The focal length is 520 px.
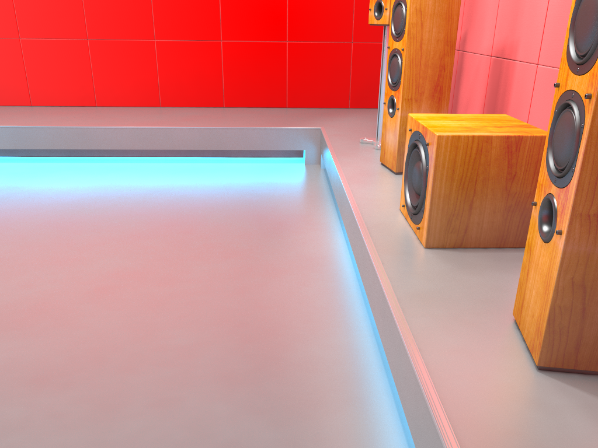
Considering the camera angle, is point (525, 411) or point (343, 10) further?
point (343, 10)

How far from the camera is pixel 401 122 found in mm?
2298

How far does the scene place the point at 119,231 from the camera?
2362 millimetres

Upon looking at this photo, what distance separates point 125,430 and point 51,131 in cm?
266

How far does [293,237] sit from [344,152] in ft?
2.24

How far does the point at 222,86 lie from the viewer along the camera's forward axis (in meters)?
4.05

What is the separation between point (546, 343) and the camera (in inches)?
40.7

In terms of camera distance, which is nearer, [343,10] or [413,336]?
[413,336]

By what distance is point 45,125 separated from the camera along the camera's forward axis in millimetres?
3371

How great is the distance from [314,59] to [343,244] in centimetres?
222

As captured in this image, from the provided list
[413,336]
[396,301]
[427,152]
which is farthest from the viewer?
[427,152]

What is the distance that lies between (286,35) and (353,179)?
2073mm

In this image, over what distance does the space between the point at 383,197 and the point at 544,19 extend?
0.96 metres

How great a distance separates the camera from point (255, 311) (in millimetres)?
1734

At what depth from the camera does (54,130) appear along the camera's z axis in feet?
11.0

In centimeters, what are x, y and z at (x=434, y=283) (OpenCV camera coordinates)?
(37, 16, 141)

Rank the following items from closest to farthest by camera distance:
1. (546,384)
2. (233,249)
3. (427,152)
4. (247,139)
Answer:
1. (546,384)
2. (427,152)
3. (233,249)
4. (247,139)

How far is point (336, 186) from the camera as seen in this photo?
2.48 metres

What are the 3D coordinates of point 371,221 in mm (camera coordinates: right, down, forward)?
(258, -9, 1835)

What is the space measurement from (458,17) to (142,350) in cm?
180

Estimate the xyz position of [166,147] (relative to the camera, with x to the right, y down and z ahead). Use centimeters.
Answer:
(-87, -51, 341)

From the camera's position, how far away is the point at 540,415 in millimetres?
941

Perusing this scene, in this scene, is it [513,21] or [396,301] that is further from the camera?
[513,21]
